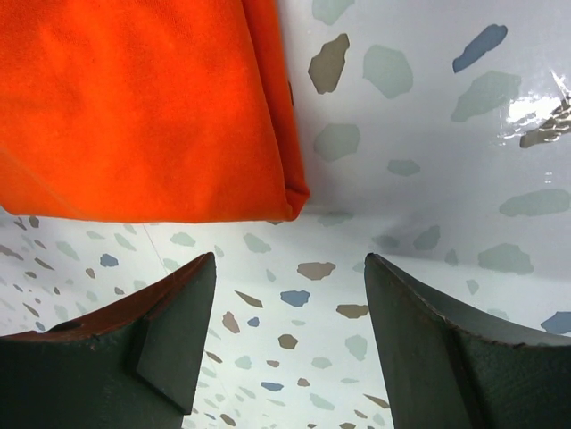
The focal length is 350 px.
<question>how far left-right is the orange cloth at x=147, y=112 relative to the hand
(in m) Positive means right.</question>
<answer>-0.050</answer>
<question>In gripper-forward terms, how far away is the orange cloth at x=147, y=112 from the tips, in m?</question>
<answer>0.027</answer>
